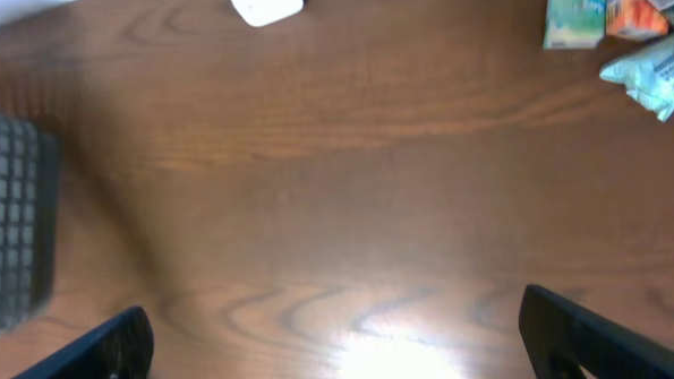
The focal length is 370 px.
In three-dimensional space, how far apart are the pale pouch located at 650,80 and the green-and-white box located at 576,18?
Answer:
~9.5 centimetres
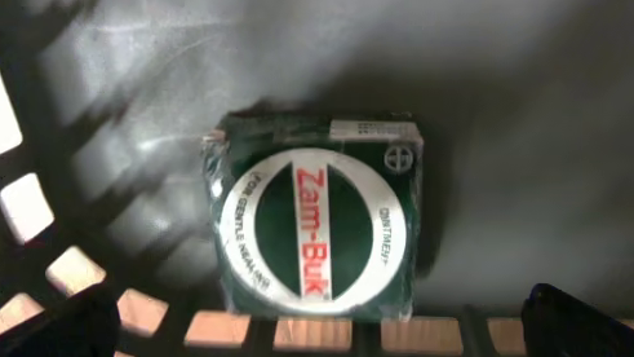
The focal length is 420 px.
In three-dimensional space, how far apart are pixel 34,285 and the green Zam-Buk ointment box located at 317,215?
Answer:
~9.1 centimetres
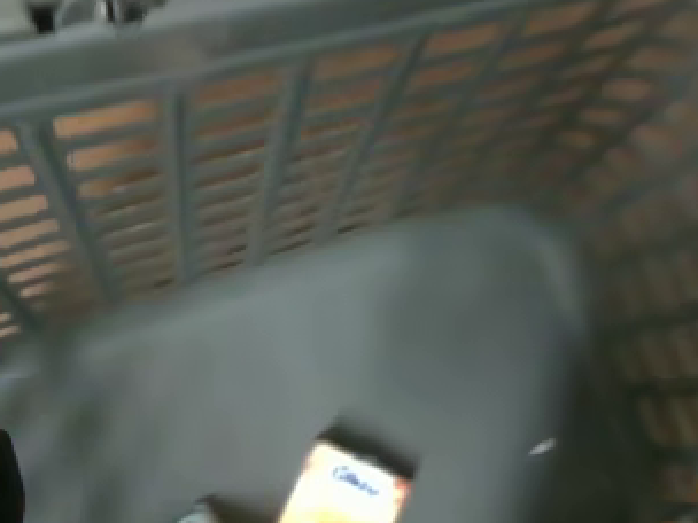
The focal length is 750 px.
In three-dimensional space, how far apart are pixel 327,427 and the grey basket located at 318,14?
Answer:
~25.8 centimetres
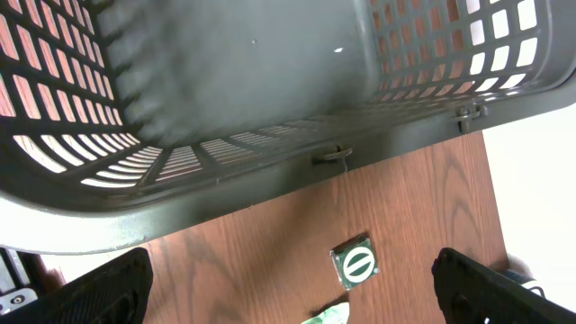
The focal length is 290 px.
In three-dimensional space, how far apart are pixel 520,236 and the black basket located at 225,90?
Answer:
~63.7 centimetres
